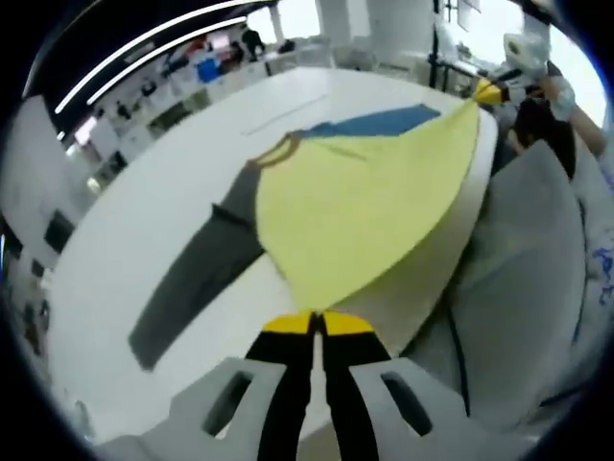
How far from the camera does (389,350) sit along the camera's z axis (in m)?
0.184

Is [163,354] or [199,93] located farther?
[199,93]

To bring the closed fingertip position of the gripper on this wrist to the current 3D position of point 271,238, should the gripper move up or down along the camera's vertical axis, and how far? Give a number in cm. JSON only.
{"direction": "up", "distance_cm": 3.2}

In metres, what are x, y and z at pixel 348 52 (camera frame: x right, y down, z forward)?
(0.544, -2.815, 2.405)

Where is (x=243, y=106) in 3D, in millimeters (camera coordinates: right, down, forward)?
(-294, -487, 695)

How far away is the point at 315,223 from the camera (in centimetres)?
29.6

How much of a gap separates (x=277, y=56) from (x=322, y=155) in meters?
2.640

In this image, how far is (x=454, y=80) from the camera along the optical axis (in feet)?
4.824

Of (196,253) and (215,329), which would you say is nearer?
(215,329)

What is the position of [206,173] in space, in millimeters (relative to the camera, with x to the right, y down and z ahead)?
(-262, -126, 433)

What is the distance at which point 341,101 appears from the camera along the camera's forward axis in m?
0.575

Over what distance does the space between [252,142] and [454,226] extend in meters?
0.482

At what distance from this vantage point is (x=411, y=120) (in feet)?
1.487

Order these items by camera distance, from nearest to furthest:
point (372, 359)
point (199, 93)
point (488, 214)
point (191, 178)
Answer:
point (372, 359) < point (488, 214) < point (191, 178) < point (199, 93)

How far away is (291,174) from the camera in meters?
0.373

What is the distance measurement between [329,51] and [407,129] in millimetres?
2484

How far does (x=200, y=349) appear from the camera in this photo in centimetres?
20.6

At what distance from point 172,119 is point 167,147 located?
2.533 metres

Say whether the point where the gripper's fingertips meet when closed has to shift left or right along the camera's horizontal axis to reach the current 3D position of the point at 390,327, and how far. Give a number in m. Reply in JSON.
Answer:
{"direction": "right", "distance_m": 0.088}

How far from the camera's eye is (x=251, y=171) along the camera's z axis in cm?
39.7

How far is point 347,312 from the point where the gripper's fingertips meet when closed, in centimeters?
11.4

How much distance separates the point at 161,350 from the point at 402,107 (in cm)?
81.6

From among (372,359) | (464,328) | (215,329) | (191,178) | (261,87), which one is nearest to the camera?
(372,359)

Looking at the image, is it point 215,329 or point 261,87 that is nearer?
point 215,329

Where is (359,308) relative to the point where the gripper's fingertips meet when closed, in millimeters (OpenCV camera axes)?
(53, 46, 95)

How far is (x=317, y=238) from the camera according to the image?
279mm

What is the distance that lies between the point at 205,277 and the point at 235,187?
0.606ft
